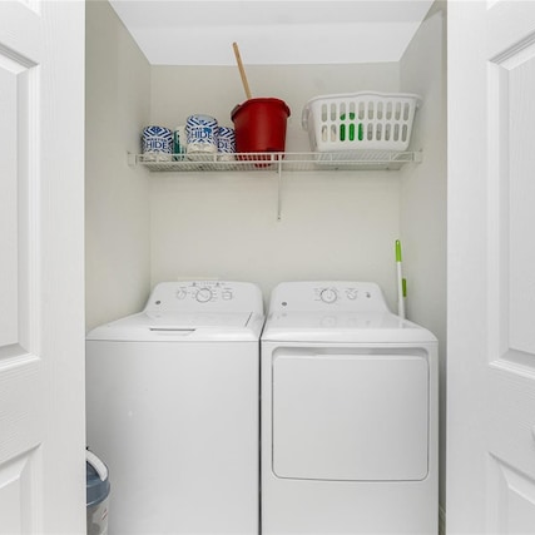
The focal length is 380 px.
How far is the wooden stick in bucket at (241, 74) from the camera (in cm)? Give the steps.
Endpoints: (234, 42), (249, 99)
Physical size ≈ 28.8 cm
Size in pixels = √((249 − 234)² + (99 − 42)²) = 59 px
Depth = focal length × physical size ÷ size in pixels = 380 × 28.8 ÷ 59 = 185.5 cm
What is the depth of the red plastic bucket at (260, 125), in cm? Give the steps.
Endpoints: (231, 114), (290, 114)
Physical size ≈ 28.6 cm
Size in pixels = 290 − 231 = 59 px
Depth = focal length × physical size ÷ size in pixels = 380 × 28.6 ÷ 59 = 184.2 cm
